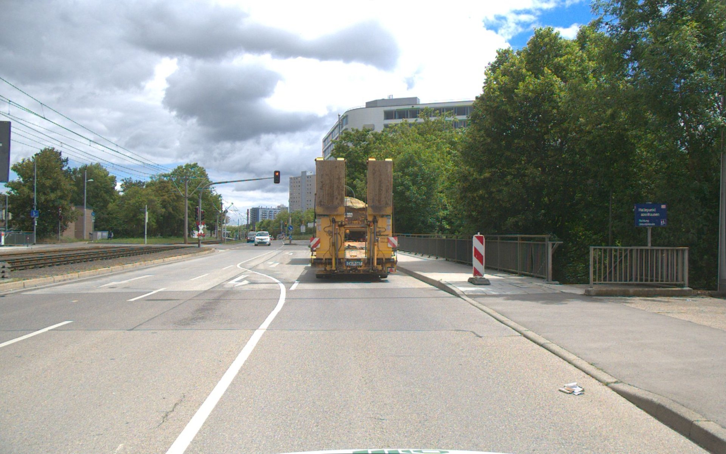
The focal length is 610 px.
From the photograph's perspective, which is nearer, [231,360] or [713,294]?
[231,360]

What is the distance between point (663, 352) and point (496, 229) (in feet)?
52.1

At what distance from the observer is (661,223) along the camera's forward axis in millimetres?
14250

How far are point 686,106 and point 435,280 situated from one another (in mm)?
7476

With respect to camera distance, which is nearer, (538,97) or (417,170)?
(538,97)

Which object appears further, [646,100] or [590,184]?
[590,184]

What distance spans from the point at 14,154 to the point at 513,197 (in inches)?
616

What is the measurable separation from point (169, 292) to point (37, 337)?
6.63m

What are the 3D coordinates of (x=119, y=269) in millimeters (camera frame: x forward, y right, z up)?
(23505, -9615, -1709)

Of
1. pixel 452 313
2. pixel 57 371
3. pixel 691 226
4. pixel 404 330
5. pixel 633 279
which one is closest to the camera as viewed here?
pixel 57 371

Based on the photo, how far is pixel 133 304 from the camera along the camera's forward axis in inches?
490

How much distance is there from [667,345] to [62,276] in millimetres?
17227

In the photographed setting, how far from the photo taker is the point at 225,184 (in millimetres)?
52245

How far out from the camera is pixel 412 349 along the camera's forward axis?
792 cm

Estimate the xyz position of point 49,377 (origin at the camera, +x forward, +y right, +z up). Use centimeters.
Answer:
(631, -330, -152)

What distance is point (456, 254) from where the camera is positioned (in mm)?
27170

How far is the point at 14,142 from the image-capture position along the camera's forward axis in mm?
15880

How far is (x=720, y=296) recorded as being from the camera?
553 inches

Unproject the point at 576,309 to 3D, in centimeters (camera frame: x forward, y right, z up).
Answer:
(1134, 386, -153)

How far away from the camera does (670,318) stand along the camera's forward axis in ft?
33.4

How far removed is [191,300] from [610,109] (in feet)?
37.2

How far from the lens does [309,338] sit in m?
8.73

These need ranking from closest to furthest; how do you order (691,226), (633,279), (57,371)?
(57,371)
(633,279)
(691,226)
